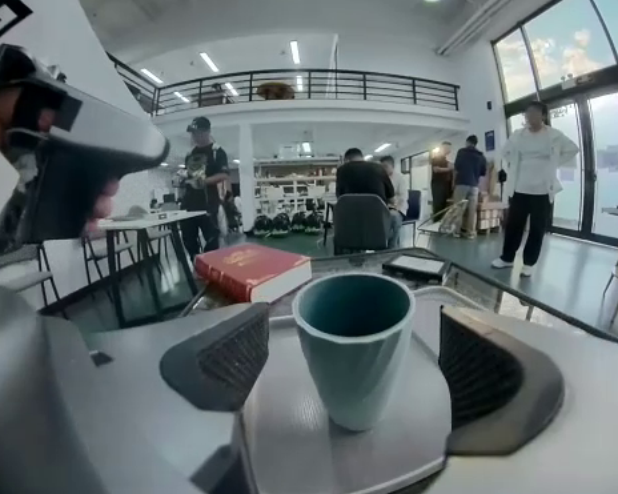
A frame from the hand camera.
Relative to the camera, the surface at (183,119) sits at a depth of 3451 millimeters.
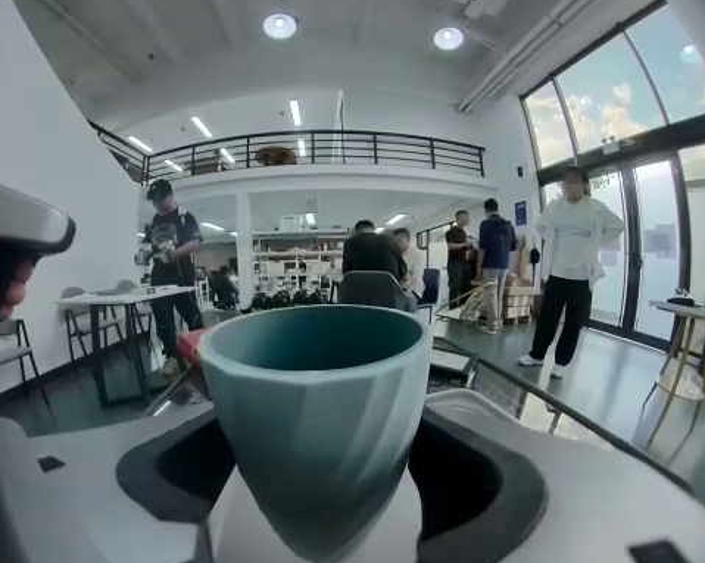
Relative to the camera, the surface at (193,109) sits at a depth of 4056 millimeters.
